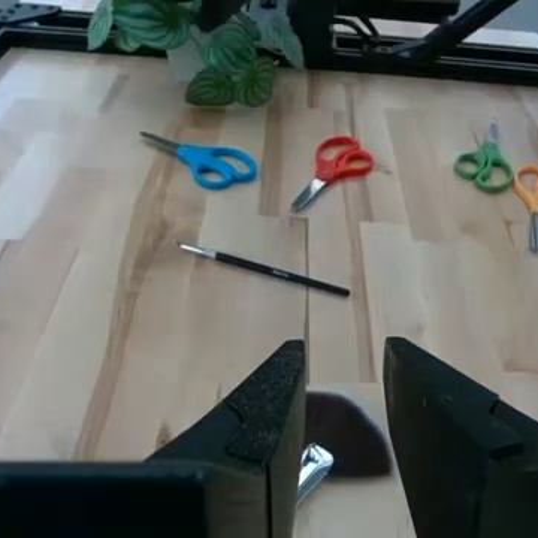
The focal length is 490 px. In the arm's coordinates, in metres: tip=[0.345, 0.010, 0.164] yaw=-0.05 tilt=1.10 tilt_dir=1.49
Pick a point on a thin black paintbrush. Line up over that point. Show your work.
Thin black paintbrush: pixel (218, 256)
Where the gripper would land: below the image
Error right in the image ≈ -0.062 m
Error up in the image ≈ 0.201 m
Image right, in the arm's axes = (cos(yaw), sin(yaw)) = (cos(-0.05), sin(-0.05)) = (0.999, -0.050)
Image up, in the arm's axes = (-sin(yaw), cos(yaw)) = (0.050, 0.999)
Move = error right * image right + error up * image up = -0.062 * (0.999, -0.050) + 0.201 * (0.050, 0.999) = (-0.052, 0.204) m
Goal = tip + move = (0.345, 0.010) + (-0.052, 0.204) = (0.293, 0.214) m
Length of the move = sqrt((-0.052)^2 + 0.204^2) = 0.211 m
Lined up before moving (within 0.02 m)? 0.211 >= 0.02, so no
